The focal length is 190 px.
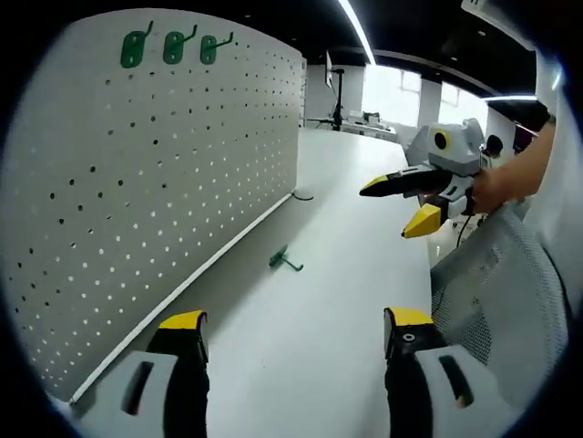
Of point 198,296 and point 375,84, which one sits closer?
point 198,296

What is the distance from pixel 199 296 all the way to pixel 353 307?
0.722 ft

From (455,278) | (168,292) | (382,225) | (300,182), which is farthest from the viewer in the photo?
(300,182)

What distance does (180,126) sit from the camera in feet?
0.569

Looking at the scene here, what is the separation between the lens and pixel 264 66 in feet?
0.812

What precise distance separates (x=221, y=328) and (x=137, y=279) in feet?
0.405

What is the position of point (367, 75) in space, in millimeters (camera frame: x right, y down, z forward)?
(1937, -3872, 3697)

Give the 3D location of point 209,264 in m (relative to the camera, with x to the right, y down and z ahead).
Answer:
(-0.138, 0.068, 0.291)

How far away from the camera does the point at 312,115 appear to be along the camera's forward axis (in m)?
4.646

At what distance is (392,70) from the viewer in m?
3.356

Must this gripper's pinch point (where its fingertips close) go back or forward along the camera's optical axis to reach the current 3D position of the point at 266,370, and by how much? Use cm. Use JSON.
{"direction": "forward", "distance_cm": 4.1}

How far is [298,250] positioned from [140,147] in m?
0.284

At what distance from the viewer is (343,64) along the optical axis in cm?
376.4

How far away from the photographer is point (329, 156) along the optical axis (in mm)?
862

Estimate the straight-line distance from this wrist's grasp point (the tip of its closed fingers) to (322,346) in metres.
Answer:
0.123

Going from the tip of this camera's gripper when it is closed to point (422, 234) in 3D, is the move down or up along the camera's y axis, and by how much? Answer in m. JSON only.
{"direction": "up", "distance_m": 0.038}

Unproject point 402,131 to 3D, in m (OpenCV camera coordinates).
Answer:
(2.883, -2.416, 4.136)

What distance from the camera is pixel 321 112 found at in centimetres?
451.8

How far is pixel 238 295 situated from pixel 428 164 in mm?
345

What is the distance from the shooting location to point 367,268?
0.976 ft

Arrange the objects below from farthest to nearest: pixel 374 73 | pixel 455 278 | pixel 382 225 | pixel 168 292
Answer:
pixel 374 73 → pixel 382 225 → pixel 455 278 → pixel 168 292

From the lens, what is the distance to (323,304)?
0.244m

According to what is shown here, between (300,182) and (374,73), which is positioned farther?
(374,73)

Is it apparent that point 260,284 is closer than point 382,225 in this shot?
Yes

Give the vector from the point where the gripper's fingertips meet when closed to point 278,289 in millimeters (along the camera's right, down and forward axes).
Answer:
(-20, 45, 138)

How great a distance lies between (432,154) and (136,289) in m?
0.435

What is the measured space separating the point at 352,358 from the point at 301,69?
0.542 meters
